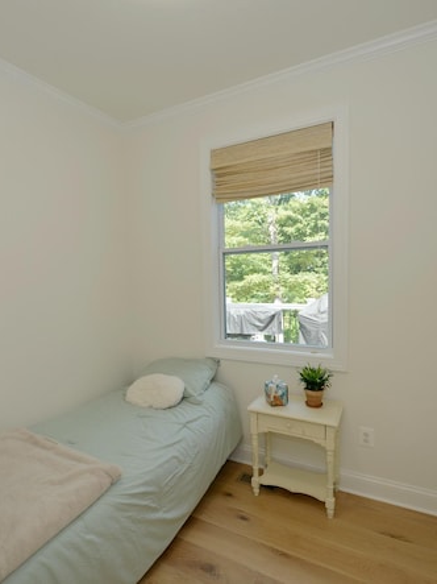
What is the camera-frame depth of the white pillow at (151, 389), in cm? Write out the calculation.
Edges: (128, 386), (183, 396)
True span across the view ≈ 38.7 cm
Apparent span = √((183 − 128)² + (396 − 386)²) = 56 px
Focal length ≈ 320 px
Depth = focal length × true span / apparent span = 320 × 38.7 / 56 = 221.1 cm
